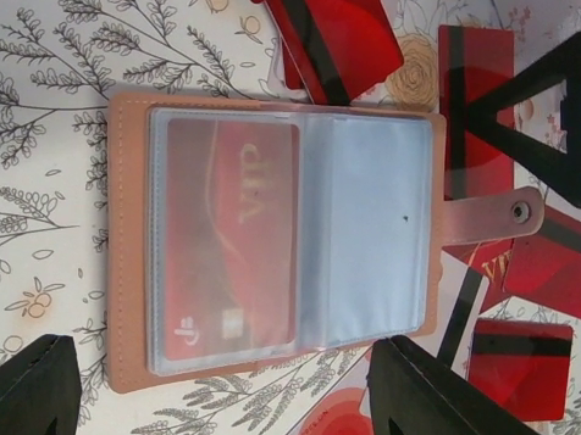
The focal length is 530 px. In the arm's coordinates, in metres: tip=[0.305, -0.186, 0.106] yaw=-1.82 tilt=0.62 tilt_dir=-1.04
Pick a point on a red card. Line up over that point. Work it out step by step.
Red card: at (521, 349)
Going straight down, the gripper lands at: (101, 274)
Offset right in the picture ≈ 0.229 m
Offset up in the picture ≈ -0.065 m
Picture right, in the arm's axes = (cos(yaw), sin(yaw)) = (cos(-1.82), sin(-1.82)) = (-0.247, -0.969)
Picture up, in the arm's axes = (-sin(yaw), cos(yaw)) = (0.969, -0.247)
Move = offset right * picture right + offset up * picture up = 0.229 * (-0.247, -0.969) + (-0.065) * (0.969, -0.247) = (-0.120, -0.206) m
Target = tip + move = (0.305, -0.186) + (-0.120, -0.206) = (0.185, -0.392) m
Distance to move = sqrt((-0.120)^2 + (-0.206)^2) = 0.238 m
Lined up before the move (within 0.02 m)? 0.238 >= 0.02, so no
